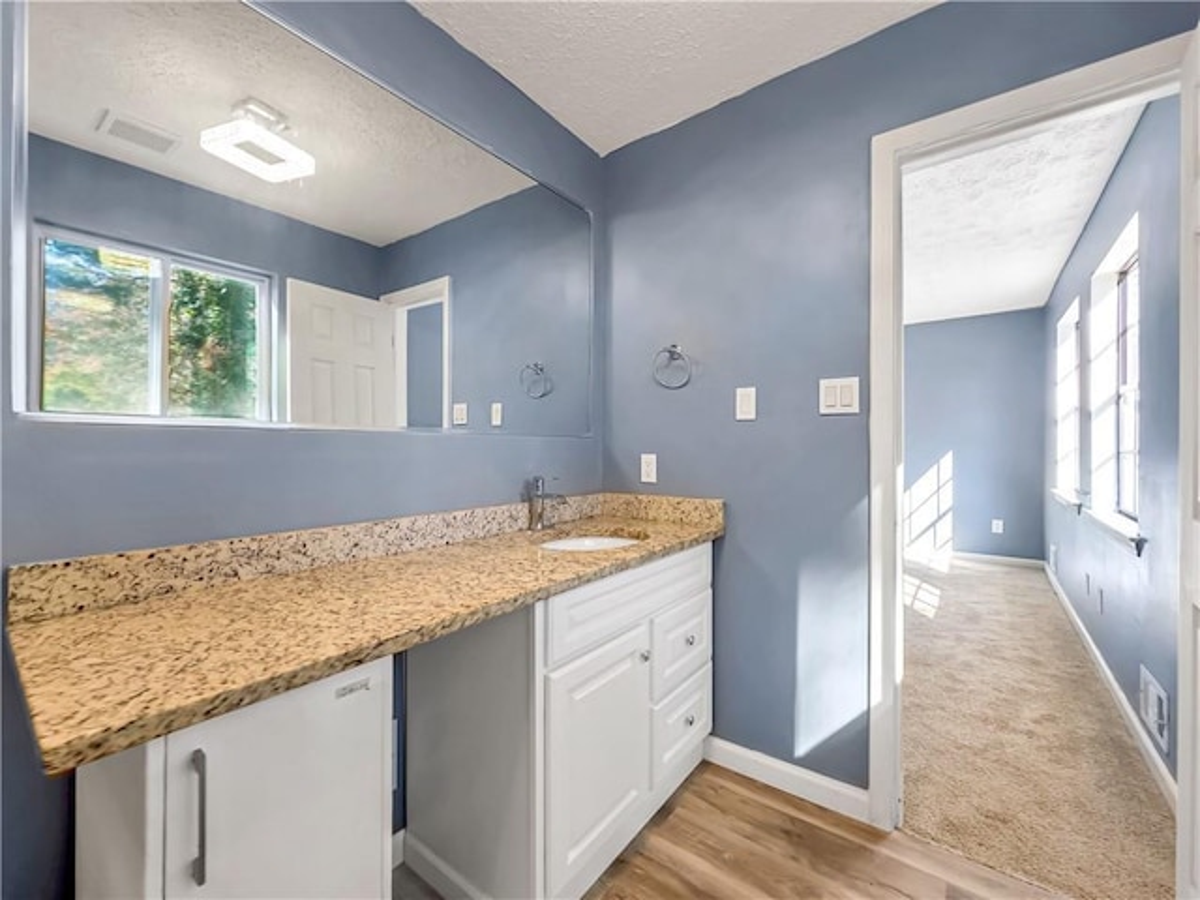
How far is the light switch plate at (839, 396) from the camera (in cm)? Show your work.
Endpoints: (818, 396), (859, 396)
Actual size ≈ 13.3 cm
Apparent size = 859 − 818 = 41 px
Focal length ≈ 510 px
Distance from the camera = focal length × actual size / apparent size = 510 × 13.3 / 41 = 165.4 cm
